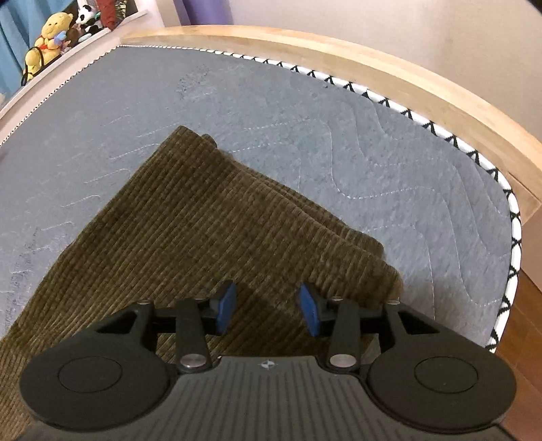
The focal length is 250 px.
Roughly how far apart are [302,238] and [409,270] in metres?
0.09

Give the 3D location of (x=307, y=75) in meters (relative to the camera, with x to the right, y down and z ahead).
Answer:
(0.053, -0.218, 0.315)

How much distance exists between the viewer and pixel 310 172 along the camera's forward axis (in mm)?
220

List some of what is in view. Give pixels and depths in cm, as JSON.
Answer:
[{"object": "grey quilted mattress", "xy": [372, 152], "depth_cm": 22.4}]

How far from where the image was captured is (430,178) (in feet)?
0.68

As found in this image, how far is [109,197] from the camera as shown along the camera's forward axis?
9.37 inches

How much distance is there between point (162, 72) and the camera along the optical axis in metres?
0.43

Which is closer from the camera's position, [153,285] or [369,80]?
[153,285]

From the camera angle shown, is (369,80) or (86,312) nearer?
(86,312)

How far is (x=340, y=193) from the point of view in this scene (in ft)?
0.68

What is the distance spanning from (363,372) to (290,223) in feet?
0.35

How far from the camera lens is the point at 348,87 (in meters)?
0.29

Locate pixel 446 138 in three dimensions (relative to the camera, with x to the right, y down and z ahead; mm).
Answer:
(206, -104, 230)

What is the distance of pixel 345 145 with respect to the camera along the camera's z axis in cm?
23.1

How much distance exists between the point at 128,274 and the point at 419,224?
0.740 ft

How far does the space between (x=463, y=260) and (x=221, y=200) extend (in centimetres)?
20.0

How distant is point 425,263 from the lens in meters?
0.17

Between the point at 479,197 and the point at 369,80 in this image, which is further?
the point at 369,80
